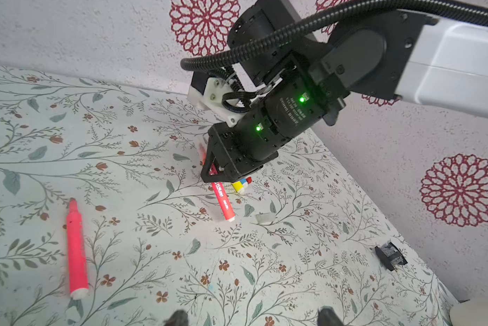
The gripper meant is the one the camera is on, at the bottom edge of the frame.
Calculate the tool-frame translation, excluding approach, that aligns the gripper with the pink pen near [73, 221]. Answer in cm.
21.3 left / 7.1 down
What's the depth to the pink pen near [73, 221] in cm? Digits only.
28.0
